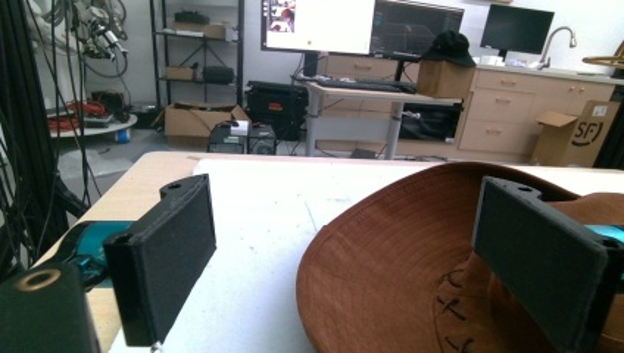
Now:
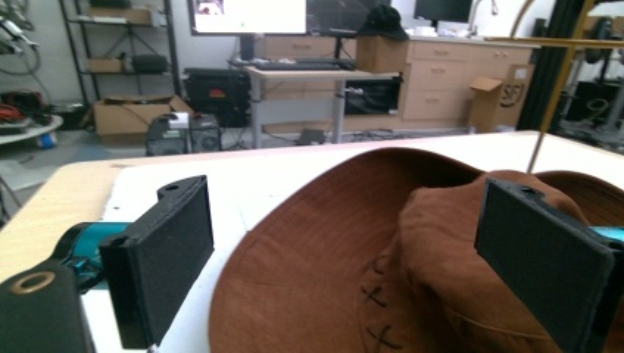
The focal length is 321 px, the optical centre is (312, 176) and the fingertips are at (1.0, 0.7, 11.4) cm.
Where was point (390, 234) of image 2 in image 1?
[465, 250]
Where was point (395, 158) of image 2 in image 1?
[473, 173]
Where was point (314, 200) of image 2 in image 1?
[386, 206]
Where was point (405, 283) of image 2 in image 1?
[487, 299]
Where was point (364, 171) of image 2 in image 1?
[439, 183]
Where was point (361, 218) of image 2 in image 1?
[434, 230]
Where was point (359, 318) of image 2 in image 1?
[437, 327]
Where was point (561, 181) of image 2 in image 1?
out of view
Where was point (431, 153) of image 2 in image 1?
[517, 171]
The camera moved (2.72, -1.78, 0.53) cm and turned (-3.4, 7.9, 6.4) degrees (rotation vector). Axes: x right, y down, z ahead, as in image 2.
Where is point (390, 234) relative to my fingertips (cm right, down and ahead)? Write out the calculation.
Same point in image 1: (465, 250)
Lens distortion: small
With the camera's turn undone = (465, 250) rotated by (3.4, -7.9, -6.4) degrees = (418, 213)
Disparity in x = 418 - 390 = 28 px
Pixels from centre = 418 - 312 = 106 px
Depth = (focal length * move right - pixels from centre * move ahead) / disparity = (321 * 2.72 - 106 * 0.53) / 28 = (873.12 - 56.18) / 28 = 816.94 / 28 = 29.2 cm
Right of the camera = (x - centre x) * depth / focal length = (390 - 312) * 29.2 / 321 = 7.1 cm
Down from the camera = (y - centre y) * depth / focal length = (234 - 176) * 29.2 / 321 = 5.3 cm
Offset = (right, down, depth) - fingertips = (7.1, 5.3, 29.2) - (1.0, 0.7, 11.4) = (6.1, 4.6, 17.8) cm
Between the fingers? no
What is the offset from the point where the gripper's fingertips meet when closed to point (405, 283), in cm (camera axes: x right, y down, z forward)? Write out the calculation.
Same point in image 1: (487, 299)
Lens distortion: small
With the camera's turn undone = (487, 299) rotated by (3.4, -7.9, -6.4) degrees = (441, 255)
Disparity in x = 441 - 405 = 36 px
Pixels from centre = 441 - 312 = 129 px
Depth = (focal length * move right - pixels from centre * move ahead) / disparity = (321 * 2.72 - 129 * 0.53) / 36 = (873.12 - 68.37) / 36 = 804.75 / 36 = 22.4 cm
Right of the camera = (x - centre x) * depth / focal length = (405 - 312) * 22.4 / 321 = 6.5 cm
Down from the camera = (y - centre y) * depth / focal length = (283 - 176) * 22.4 / 321 = 7.5 cm
Offset = (right, down, depth) - fingertips = (6.5, 7.5, 22.4) - (1.0, 0.7, 11.4) = (5.5, 6.8, 11.0) cm
Between the fingers? no
